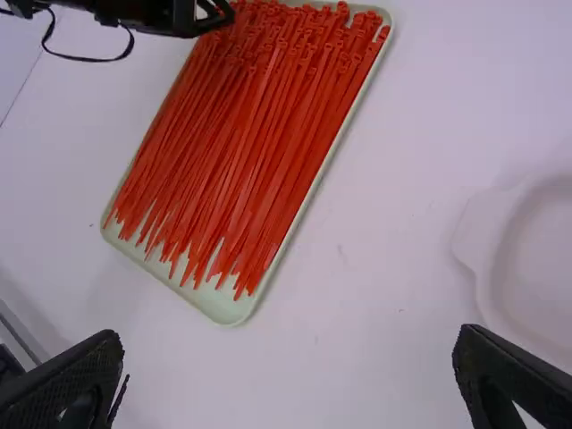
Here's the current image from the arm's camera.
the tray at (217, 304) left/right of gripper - Left.
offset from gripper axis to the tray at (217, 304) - 0.07 m to the left / 0.17 m down.
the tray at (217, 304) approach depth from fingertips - 0.22 m.
